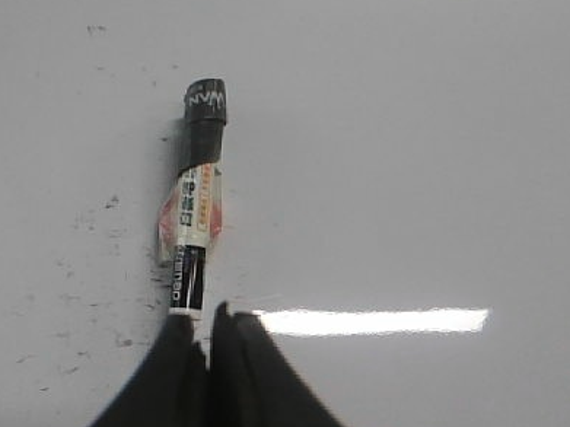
Give the pixel coordinates of the marker.
(196, 213)

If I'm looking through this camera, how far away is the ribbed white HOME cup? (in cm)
I can't tell, because I don't see any ribbed white HOME cup.

